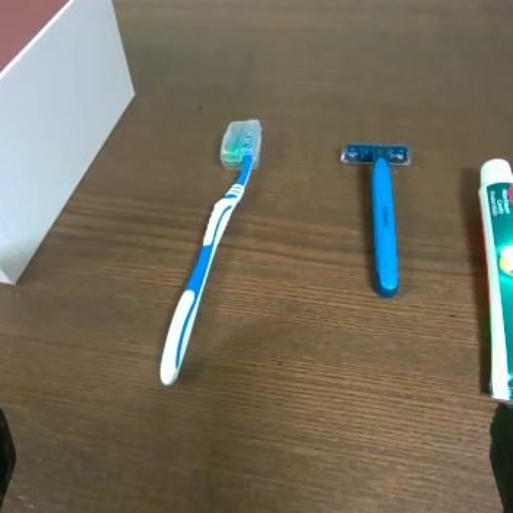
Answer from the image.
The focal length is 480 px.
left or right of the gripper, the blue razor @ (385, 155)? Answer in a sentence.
Measured against the claw, the blue razor @ (385, 155) lies right.
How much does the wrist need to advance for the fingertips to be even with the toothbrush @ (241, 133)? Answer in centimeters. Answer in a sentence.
To be level with the toothbrush @ (241, 133), the gripper must still advance 26.0 centimeters.
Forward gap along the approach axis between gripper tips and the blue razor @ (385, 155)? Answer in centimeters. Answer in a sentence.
The gripper's remaining advance to be level with the blue razor @ (385, 155) is 23.6 centimeters.
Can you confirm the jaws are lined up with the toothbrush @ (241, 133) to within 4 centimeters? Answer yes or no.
Yes
